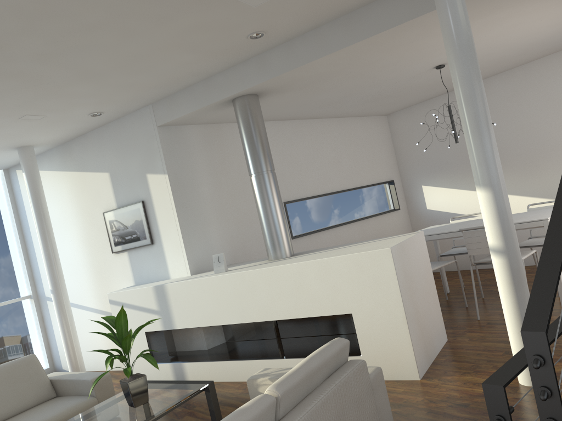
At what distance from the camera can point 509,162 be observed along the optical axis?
5529mm

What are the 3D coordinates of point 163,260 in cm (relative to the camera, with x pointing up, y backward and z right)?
(-34, -447, -108)

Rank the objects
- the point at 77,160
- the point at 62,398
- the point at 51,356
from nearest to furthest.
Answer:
the point at 62,398 → the point at 77,160 → the point at 51,356

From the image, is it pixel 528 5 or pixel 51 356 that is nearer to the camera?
pixel 528 5

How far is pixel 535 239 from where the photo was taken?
4.54 meters

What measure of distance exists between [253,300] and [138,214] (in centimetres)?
161

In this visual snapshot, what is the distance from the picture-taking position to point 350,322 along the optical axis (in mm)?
3219

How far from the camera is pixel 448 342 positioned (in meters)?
3.58

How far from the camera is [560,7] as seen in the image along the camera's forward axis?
349 cm

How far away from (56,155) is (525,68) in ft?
16.6

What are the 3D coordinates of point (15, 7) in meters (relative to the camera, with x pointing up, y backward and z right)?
(1.00, -2.26, -1.23)

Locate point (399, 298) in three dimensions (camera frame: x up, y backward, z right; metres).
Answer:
(-0.47, -3.02, 0.74)

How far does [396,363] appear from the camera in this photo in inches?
121

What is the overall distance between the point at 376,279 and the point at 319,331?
0.58 m

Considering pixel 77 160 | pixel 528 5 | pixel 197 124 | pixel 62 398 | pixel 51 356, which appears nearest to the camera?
pixel 528 5

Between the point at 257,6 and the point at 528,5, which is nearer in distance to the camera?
the point at 257,6

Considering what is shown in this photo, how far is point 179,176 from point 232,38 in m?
1.54

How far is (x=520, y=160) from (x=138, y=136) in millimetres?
4104

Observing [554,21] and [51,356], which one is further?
[51,356]

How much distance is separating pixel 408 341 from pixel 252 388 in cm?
102

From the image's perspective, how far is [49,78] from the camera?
10.5 feet

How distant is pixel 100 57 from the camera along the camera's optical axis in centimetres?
304

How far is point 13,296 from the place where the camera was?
5.44 m
